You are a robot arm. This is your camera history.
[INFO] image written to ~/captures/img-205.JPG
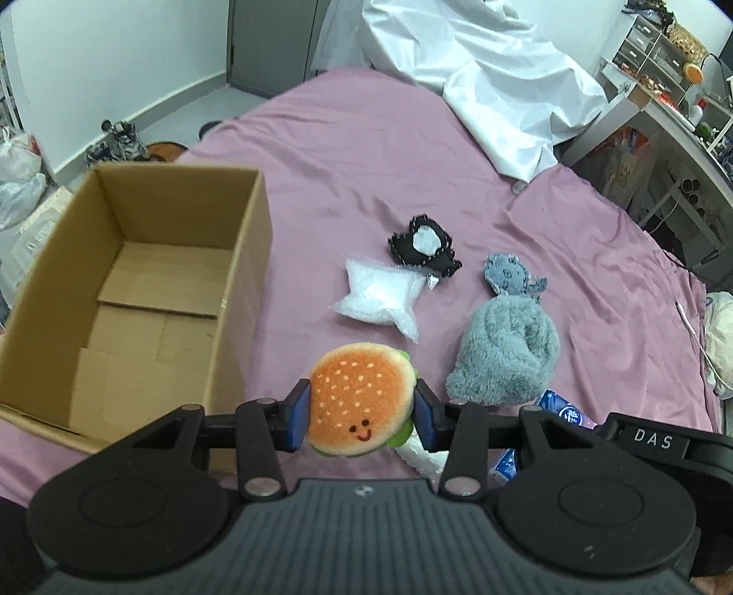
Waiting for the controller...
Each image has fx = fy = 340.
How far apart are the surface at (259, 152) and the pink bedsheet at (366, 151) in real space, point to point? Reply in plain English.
My estimate is 5.1 inches.

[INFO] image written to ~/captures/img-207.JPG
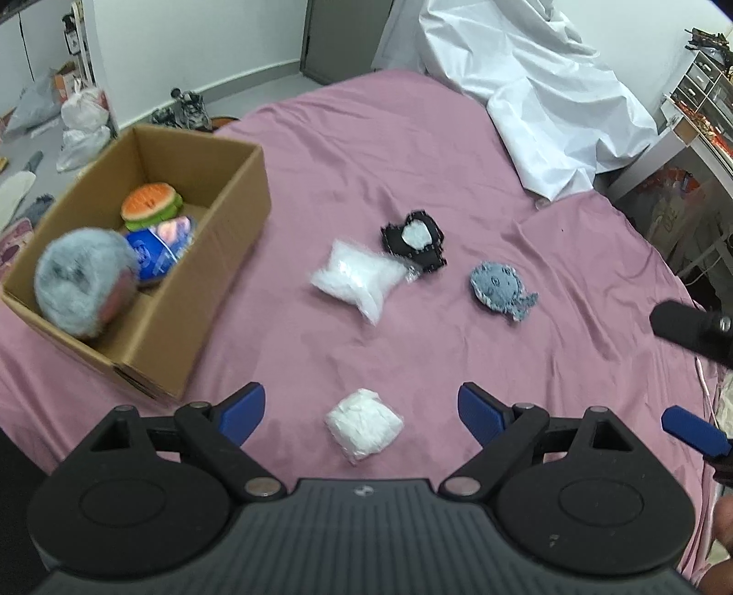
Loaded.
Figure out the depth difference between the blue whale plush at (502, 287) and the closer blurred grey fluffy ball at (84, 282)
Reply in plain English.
Just about 4.2 inches.

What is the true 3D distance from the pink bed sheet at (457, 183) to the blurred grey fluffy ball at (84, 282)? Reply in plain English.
Around 15.7 inches.

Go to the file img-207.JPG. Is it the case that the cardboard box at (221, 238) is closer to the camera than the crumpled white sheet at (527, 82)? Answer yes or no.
Yes.

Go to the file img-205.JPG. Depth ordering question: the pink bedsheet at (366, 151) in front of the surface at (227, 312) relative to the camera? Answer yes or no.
No.

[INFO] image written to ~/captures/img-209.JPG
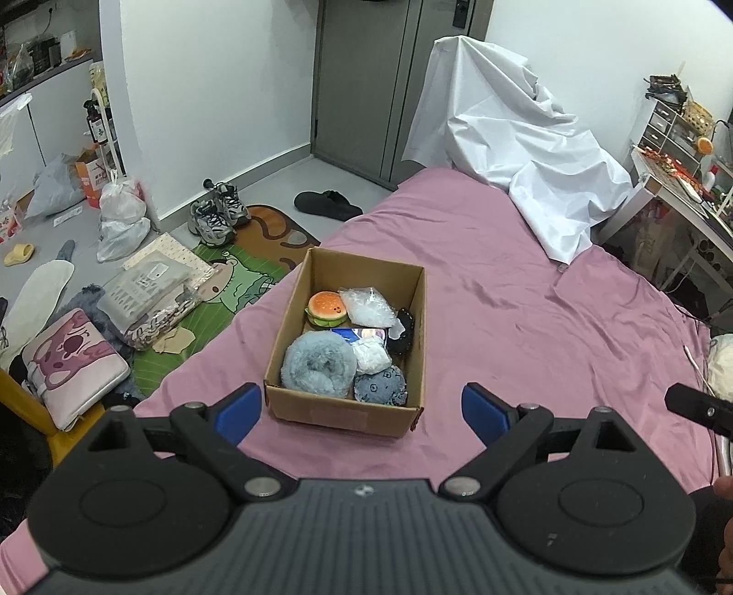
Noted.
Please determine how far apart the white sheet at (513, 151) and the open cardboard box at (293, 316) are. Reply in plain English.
Approximately 29.3 inches.

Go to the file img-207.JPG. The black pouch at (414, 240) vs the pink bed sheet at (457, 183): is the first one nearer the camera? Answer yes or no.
Yes.

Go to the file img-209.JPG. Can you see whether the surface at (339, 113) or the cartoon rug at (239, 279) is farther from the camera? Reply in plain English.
The surface at (339, 113).

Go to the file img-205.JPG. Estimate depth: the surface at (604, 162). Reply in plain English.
It's about 27.7 inches away.

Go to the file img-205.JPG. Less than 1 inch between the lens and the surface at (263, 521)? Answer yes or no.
No.

